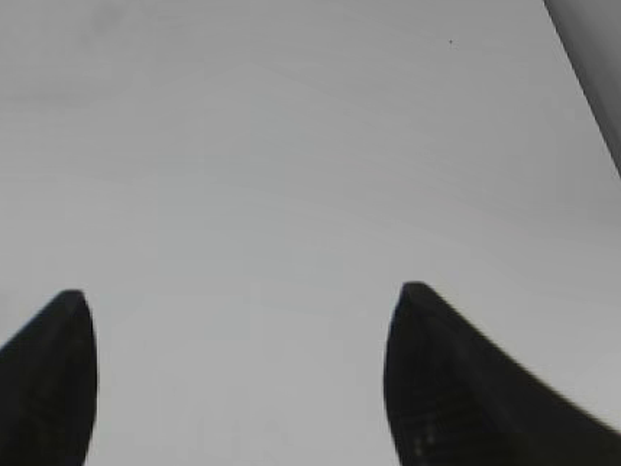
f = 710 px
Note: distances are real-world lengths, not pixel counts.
Q1. How distant is the spot at pixel x=199, y=210 from the spot at pixel x=278, y=80?
A1. approximately 4.6 inches

Q2. Depth of the spot at pixel x=199, y=210 from the viewer?
A2. approximately 15.2 inches

Q3. How far off is the spot at pixel x=545, y=175 from whoever took this picture?
A3. approximately 17.6 inches

Q4. How far back from the lens is the spot at pixel x=278, y=80?
A4. approximately 17.9 inches

Q5. From where the camera stands, is the spot at pixel x=41, y=122 or the spot at pixel x=408, y=97 closer?
A5. the spot at pixel x=41, y=122

Q6. Tell me the distance between the spot at pixel x=533, y=107 and the spot at pixel x=41, y=122.
A6. approximately 12.3 inches

Q7. Please give distance of the spot at pixel x=517, y=3 from the spot at pixel x=408, y=97.
A7. approximately 5.8 inches

Q8. is the camera less than 10 inches away from the spot at pixel x=533, y=107
A8. no

